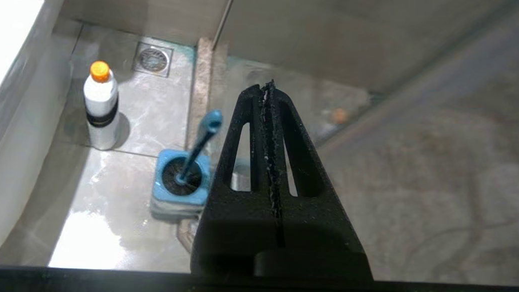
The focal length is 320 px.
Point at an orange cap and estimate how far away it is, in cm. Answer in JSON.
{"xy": [99, 69], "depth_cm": 54.0}
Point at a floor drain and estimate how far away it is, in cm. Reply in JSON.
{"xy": [153, 58], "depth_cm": 91.9}
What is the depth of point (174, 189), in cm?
60.1
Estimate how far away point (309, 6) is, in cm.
79.0
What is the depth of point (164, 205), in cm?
62.1
